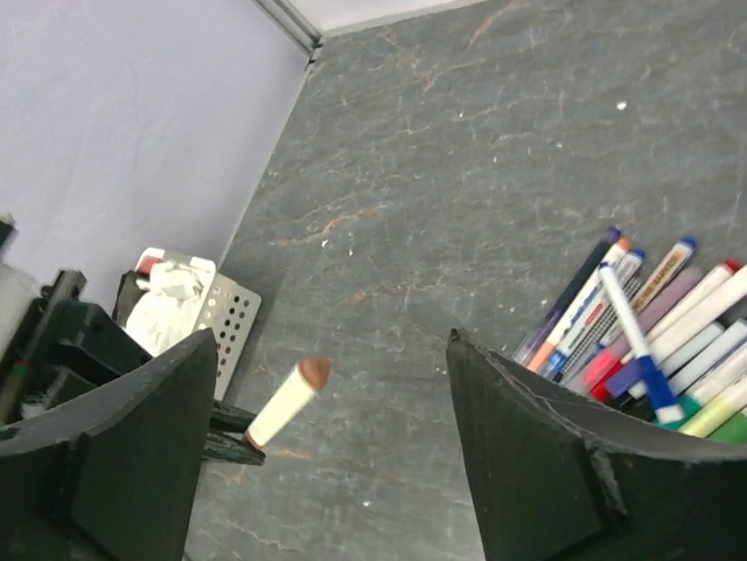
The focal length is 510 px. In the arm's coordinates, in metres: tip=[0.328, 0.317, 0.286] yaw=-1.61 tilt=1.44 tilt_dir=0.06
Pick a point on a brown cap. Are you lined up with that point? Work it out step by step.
Brown cap: at (313, 365)
Where the gripper would land, going straight down: (595, 465)
Gap right in the image ≈ -0.032 m
Gap up in the image ≈ 0.007 m
Image right, in the arm's axes = (cos(yaw), sin(yaw)) = (cos(-1.61), sin(-1.61)) = (-0.039, -0.999)
Image up, in the arm's axes = (-sin(yaw), cos(yaw)) = (0.999, -0.039)
Move = gap right × image right + gap up × image up = -0.032 × (-0.039, -0.999) + 0.007 × (0.999, -0.039) = (0.008, 0.032) m
Goal = tip + move = (0.328, 0.317) + (0.008, 0.032) = (0.336, 0.349) m
Distance to move = √(0.008² + 0.032²) = 0.033 m
Lined up (within 0.02 m)? 0.033 ≥ 0.02, so no
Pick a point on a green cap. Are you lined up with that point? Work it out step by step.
Green cap: at (740, 429)
Where the gripper would land, going straight down: (595, 465)
Gap right in the image ≈ 0.085 m
Gap up in the image ≈ 0.009 m
Image right, in the arm's axes = (cos(yaw), sin(yaw)) = (cos(-1.61), sin(-1.61)) = (-0.039, -0.999)
Image up, in the arm's axes = (-sin(yaw), cos(yaw)) = (0.999, -0.039)
Move = gap right × image right + gap up × image up = 0.085 × (-0.039, -0.999) + 0.009 × (0.999, -0.039) = (0.006, -0.085) m
Goal = tip + move = (0.328, 0.317) + (0.006, -0.085) = (0.334, 0.232) m
Distance to move = √(0.006² + (-0.085)²) = 0.085 m
Lined up (within 0.02 m)? 0.085 ≥ 0.02, so no
